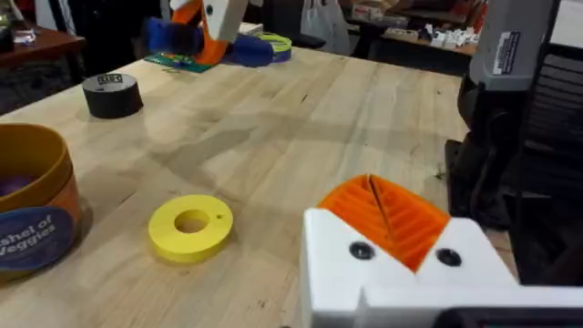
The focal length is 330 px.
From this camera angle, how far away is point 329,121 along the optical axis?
2.015 feet

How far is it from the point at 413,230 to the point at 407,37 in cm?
172.8

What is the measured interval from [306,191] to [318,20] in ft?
4.14

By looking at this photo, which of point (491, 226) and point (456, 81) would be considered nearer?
point (491, 226)

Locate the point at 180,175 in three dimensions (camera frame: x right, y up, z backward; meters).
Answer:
(-0.148, -0.011, -0.455)

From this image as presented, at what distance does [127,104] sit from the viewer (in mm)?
571

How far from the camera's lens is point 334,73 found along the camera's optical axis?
82.6 cm

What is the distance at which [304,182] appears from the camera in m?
0.46

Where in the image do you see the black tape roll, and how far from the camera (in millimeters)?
(112, 94), 547 millimeters

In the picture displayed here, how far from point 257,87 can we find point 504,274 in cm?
65.9

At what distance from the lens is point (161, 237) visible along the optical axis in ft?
1.13

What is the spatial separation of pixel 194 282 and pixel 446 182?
0.37 metres

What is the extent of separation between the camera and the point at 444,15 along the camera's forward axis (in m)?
1.71

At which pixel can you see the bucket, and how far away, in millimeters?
[33,205], 279 millimeters

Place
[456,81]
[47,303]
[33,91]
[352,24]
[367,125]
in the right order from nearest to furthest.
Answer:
1. [47,303]
2. [367,125]
3. [456,81]
4. [352,24]
5. [33,91]

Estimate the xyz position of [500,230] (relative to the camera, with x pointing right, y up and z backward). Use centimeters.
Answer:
(26.2, -7.9, -41.0)

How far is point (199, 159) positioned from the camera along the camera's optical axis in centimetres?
48.9

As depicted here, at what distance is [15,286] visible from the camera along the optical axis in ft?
1.00

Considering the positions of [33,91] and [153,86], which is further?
[33,91]
